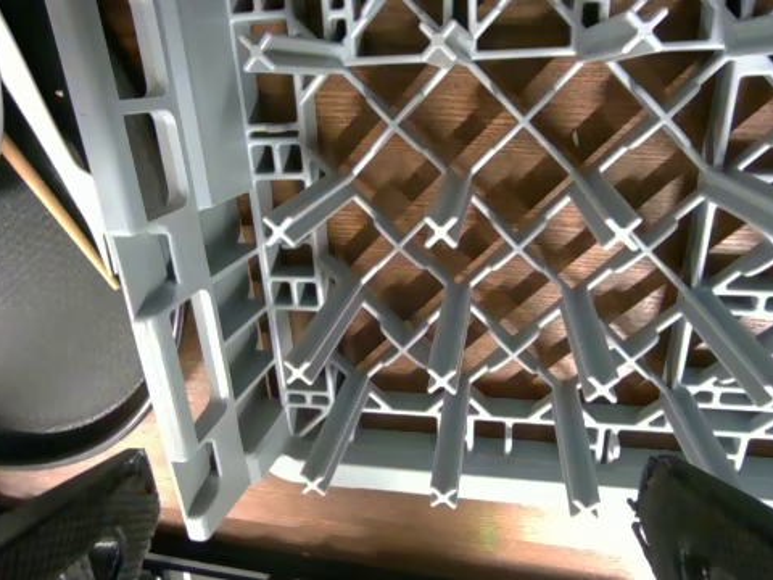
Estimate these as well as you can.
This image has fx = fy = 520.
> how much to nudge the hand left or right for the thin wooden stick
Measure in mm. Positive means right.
-209
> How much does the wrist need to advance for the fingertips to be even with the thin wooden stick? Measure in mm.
209
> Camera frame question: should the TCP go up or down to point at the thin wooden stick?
up
